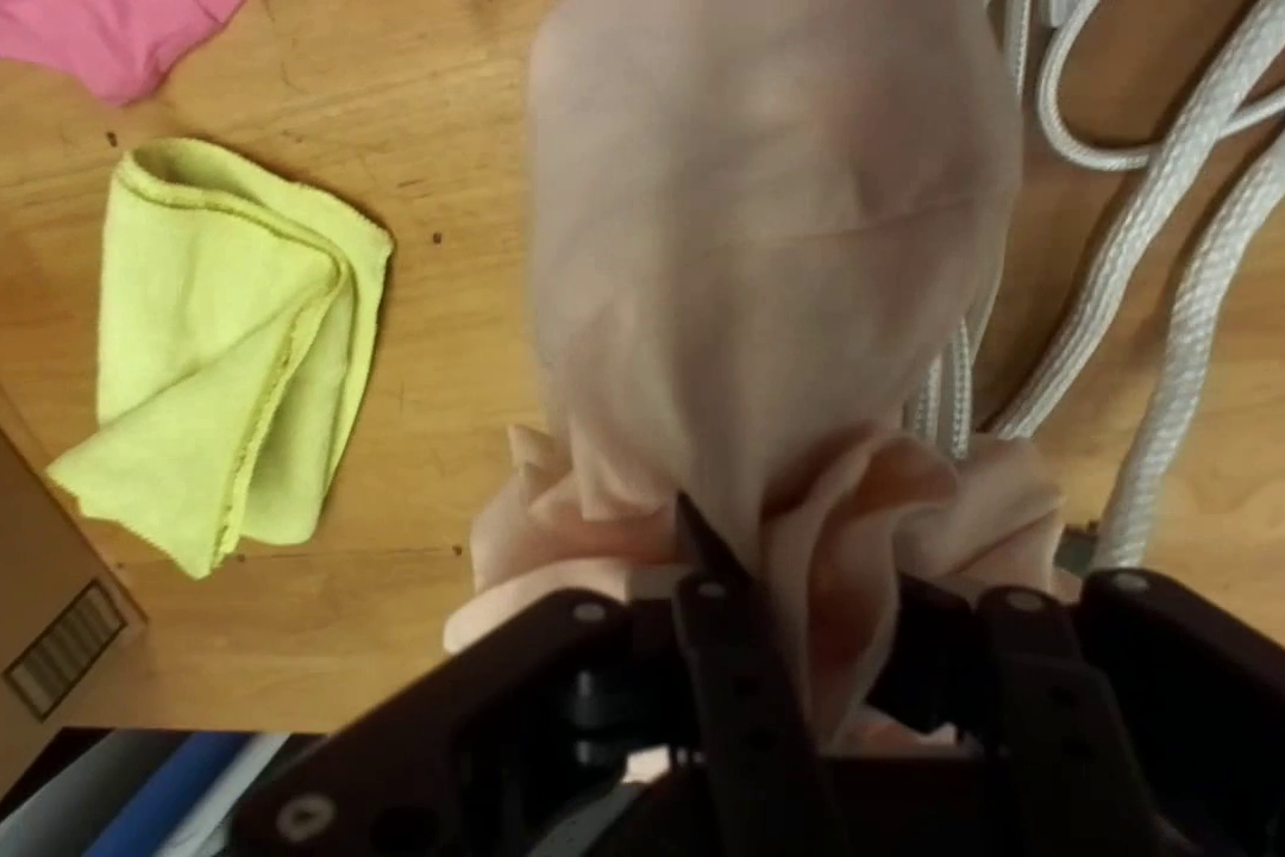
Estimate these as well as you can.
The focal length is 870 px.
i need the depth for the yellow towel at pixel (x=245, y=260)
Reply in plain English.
Around 36.1 centimeters.
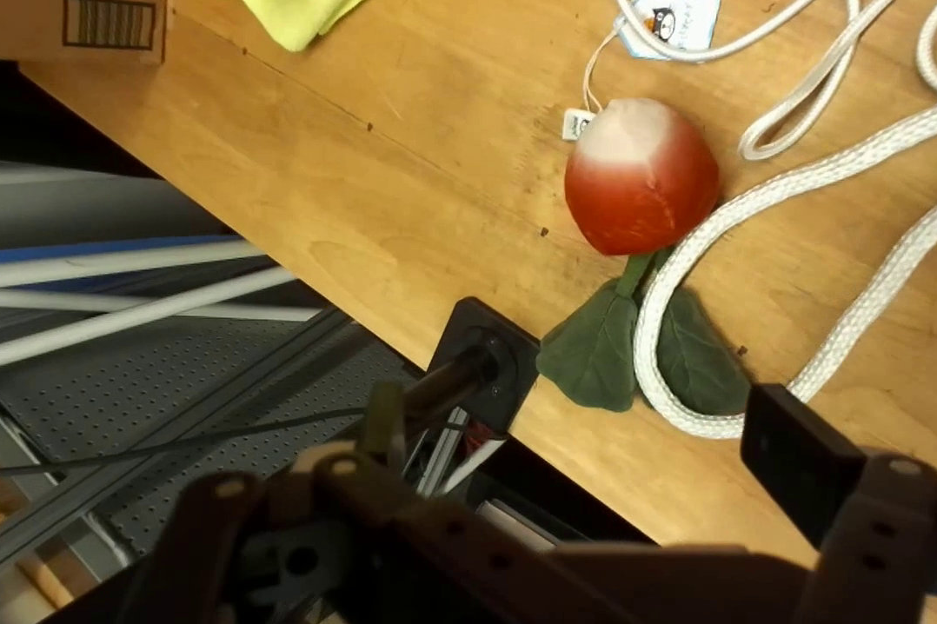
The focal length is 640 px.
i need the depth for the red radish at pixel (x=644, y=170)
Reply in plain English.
Around 30.1 centimeters.
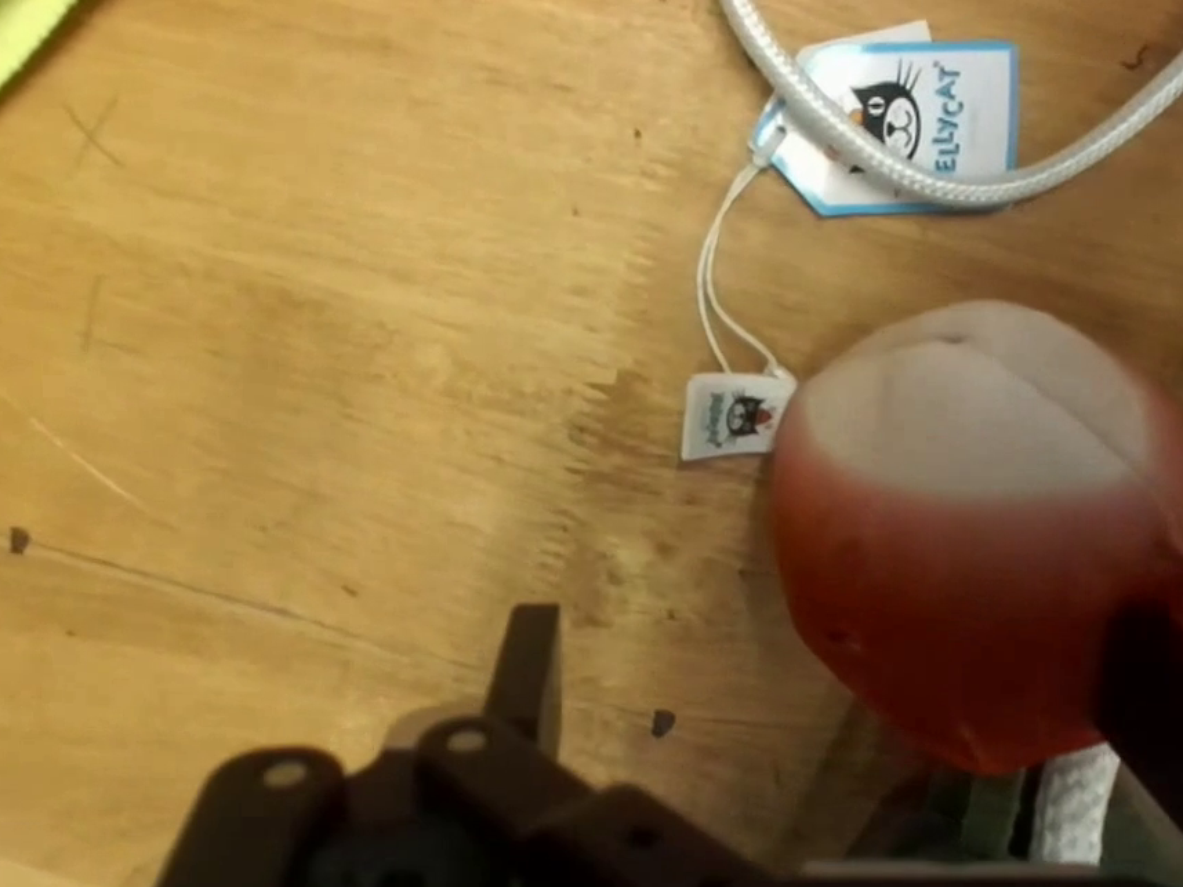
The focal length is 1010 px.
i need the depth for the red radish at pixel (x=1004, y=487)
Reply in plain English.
Around 15.2 centimeters.
